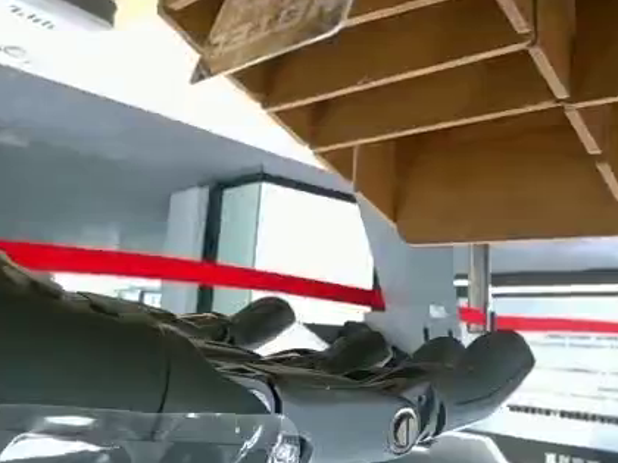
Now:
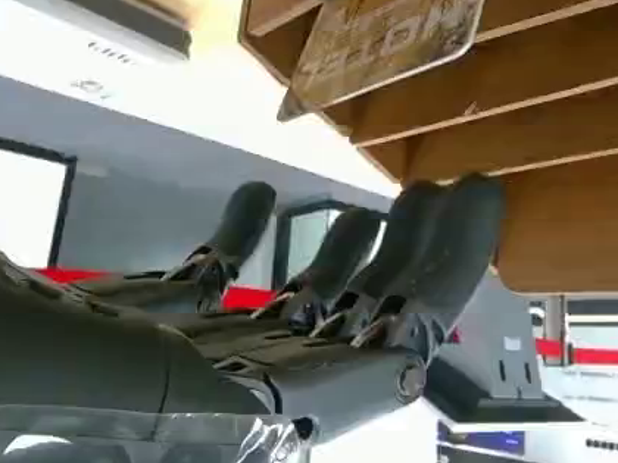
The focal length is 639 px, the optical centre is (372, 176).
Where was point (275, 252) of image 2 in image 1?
[206, 223]
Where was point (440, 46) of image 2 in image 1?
[320, 25]
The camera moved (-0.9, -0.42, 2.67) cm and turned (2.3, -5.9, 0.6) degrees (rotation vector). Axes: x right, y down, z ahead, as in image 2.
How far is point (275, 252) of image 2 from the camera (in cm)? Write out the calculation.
In image 1: (206, 223)
Lens distortion: small
With the camera's turn undone = (206, 223) rotated by (-2.3, 5.9, -0.6) degrees = (275, 249)
Disparity in y = 249 - 252 = -3 px, too small to triangulate
Depth by eye ≈ 403.6 cm
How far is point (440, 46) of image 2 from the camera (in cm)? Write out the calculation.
In image 1: (320, 25)
Lens distortion: small
With the camera's turn undone = (320, 25) rotated by (-2.3, 5.9, -0.6) degrees = (385, 52)
Disparity in x = 385 - 440 = -55 px
Pixels from centre = 385 - 372 = 13 px
Depth = (focal length · move right - pixels from centre · move ahead) / disparity = (639 · (-0.9) - 13 · 2.67) / (-55) = (-575.1 - 34.71) / (-55) = -609.81 / (-55) = 11.1 cm
